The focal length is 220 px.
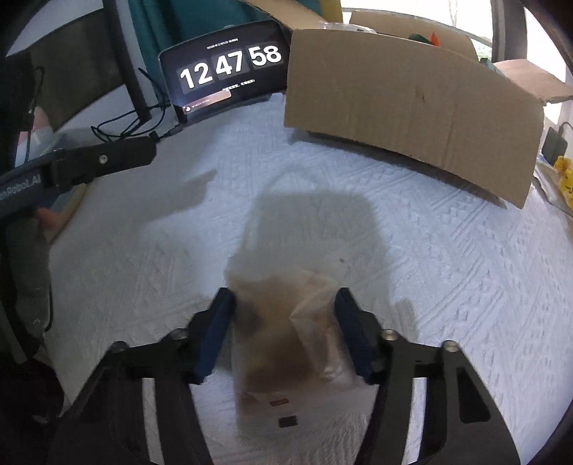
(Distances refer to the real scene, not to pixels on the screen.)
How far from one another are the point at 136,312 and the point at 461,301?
23.2 centimetres

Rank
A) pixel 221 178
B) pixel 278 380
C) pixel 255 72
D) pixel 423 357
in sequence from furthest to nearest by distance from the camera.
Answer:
pixel 255 72
pixel 221 178
pixel 278 380
pixel 423 357

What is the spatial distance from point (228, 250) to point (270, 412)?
0.112m

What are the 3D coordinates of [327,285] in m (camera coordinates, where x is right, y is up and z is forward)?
(0.025, -0.029, 0.119)

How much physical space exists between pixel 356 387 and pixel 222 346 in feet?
0.261

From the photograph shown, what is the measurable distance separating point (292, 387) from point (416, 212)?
156mm

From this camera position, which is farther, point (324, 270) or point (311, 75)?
point (311, 75)

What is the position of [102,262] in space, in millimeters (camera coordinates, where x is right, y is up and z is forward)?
(-179, -28, 163)

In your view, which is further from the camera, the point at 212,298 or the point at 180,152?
the point at 180,152

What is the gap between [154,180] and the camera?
232mm

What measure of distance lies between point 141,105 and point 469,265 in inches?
26.33

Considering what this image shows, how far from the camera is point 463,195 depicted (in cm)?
16.2

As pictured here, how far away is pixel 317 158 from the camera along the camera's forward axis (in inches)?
8.39

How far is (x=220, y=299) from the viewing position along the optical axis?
0.102 m

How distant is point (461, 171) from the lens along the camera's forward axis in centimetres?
14.2

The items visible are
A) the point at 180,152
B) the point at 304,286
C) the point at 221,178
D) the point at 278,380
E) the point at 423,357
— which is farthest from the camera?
the point at 180,152

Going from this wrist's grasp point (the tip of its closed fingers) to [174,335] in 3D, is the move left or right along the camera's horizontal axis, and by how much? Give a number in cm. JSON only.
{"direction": "left", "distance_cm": 4.4}

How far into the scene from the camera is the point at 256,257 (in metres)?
0.150

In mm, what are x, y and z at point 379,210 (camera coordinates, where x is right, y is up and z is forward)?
(76, 18, 163)

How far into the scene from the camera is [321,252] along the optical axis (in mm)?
147

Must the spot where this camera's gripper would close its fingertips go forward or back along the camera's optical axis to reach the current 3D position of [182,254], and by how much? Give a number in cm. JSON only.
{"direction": "forward", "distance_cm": 2.9}

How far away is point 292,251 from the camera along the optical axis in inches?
5.88

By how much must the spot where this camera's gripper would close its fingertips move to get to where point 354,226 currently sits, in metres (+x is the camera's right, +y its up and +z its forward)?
(0.051, 0.042, 0.028)

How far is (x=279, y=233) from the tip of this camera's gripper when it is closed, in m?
0.049

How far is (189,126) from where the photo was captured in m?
0.322

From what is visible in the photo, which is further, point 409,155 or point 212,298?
point 409,155

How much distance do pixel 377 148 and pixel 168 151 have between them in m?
0.277
